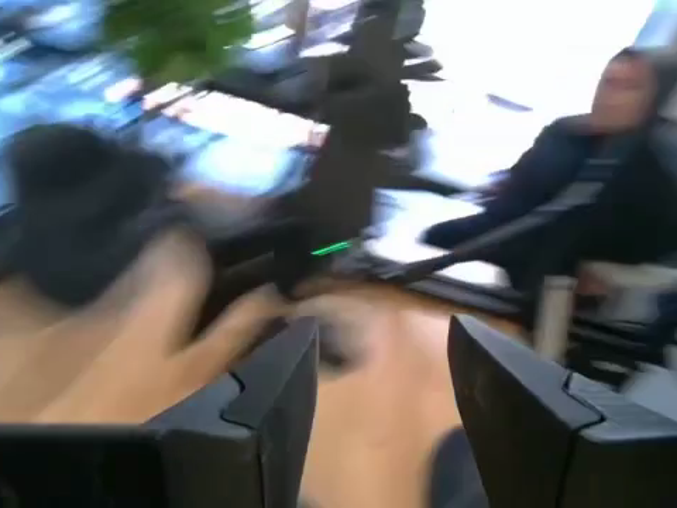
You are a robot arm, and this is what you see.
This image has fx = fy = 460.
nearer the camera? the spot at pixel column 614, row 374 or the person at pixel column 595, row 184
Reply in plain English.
Of the spot at pixel column 614, row 374 and the person at pixel column 595, row 184, nearest the camera position is the person at pixel column 595, row 184.
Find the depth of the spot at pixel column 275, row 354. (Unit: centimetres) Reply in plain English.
By my estimate, the spot at pixel column 275, row 354 is 8.2 cm from the camera.
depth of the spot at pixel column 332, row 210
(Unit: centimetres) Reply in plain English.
The picture puts the spot at pixel column 332, row 210 at a depth of 31.7 cm.
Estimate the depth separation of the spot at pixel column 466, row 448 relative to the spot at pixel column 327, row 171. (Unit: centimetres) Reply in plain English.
Along the optical axis, the spot at pixel column 466, row 448 is offset behind the spot at pixel column 327, row 171 by 15.5 cm.
